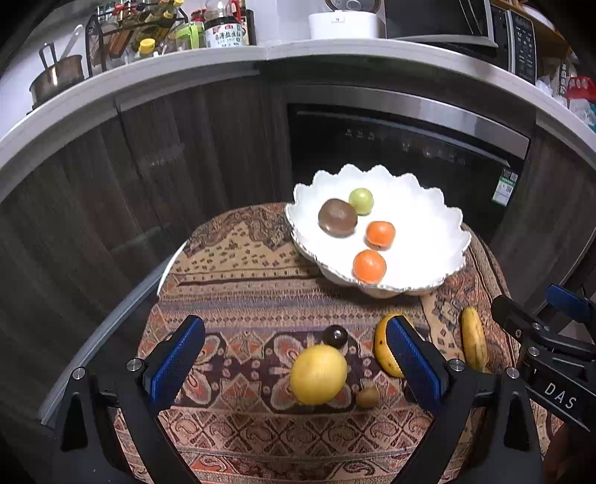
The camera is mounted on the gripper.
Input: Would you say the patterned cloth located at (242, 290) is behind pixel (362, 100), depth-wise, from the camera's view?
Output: no
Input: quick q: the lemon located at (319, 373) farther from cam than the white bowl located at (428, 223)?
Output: no
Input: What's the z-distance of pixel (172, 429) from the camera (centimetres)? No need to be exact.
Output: approx. 17 centimetres
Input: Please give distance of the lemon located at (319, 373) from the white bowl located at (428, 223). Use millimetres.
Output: approx. 313 millimetres
